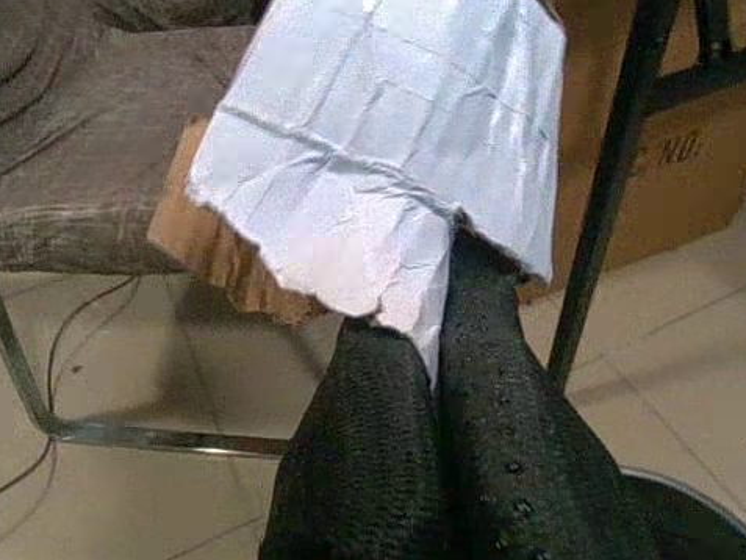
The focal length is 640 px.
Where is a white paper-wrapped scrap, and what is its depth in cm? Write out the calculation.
Location: (391, 105)
Edge pixels: (258, 30), (552, 218)
Span in the image = √((552 - 258)² + (218 - 30)²) = 349 px
Real span ≈ 5.3 cm
Distance from the camera = focal length × real span / span in the image = 640 × 5.3 / 349 = 9.7 cm
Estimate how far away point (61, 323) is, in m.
0.96
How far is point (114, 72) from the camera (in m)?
0.71
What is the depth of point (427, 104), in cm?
9.5
